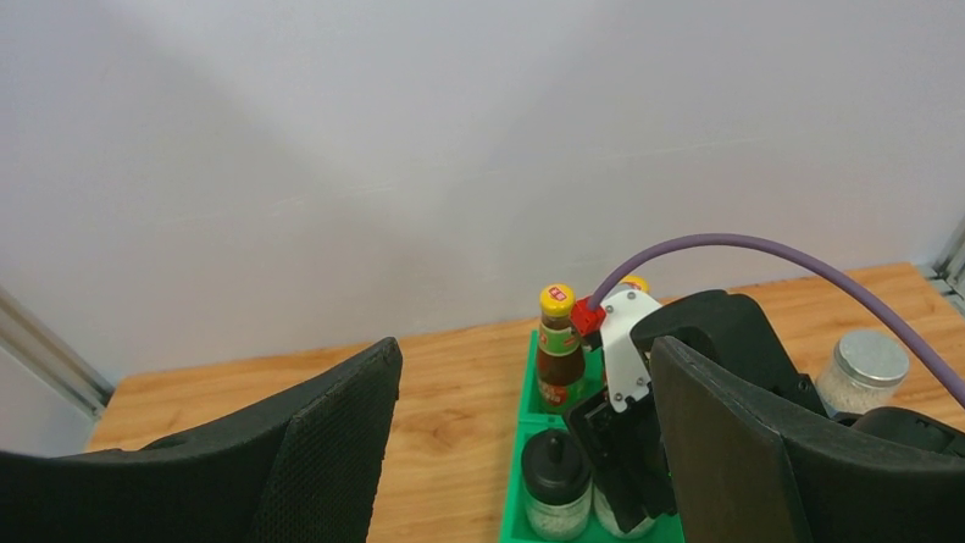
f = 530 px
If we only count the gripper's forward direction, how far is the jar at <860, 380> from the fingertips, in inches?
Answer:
5.8
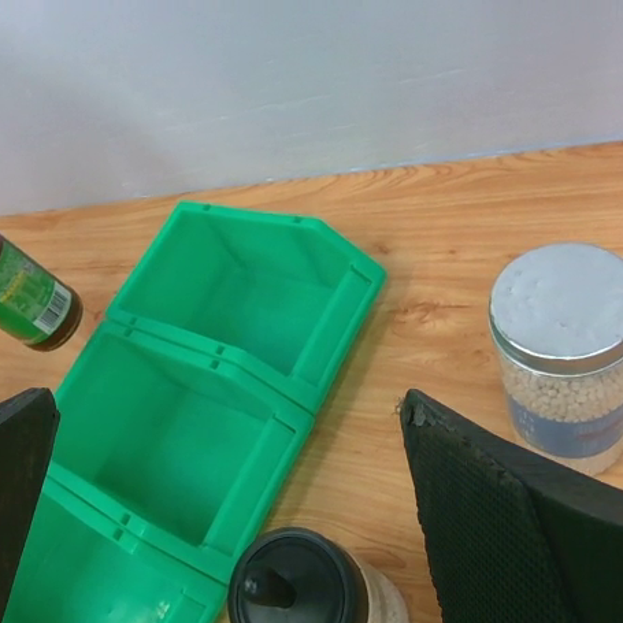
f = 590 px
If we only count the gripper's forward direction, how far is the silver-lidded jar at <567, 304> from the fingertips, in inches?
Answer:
3.1
